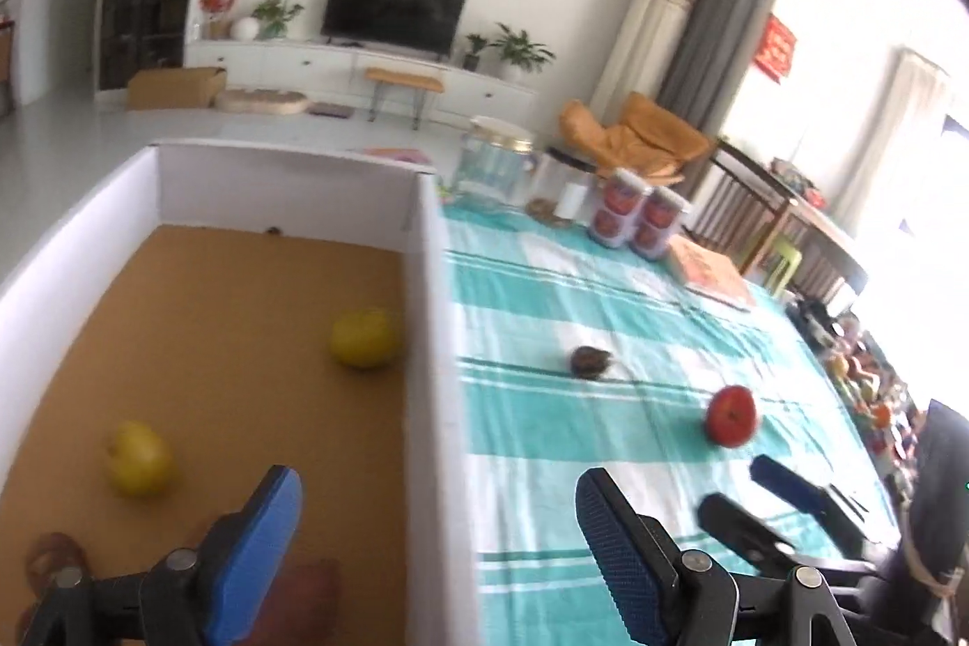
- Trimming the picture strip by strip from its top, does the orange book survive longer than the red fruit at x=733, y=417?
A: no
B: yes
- A
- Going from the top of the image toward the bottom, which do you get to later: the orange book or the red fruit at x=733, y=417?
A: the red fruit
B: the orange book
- A
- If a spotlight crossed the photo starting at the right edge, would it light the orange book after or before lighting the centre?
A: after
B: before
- B
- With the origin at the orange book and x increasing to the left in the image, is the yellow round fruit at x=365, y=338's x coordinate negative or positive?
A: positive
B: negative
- A
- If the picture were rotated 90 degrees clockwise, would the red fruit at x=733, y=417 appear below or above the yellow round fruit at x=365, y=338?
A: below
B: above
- A
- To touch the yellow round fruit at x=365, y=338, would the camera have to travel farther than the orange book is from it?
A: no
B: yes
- A
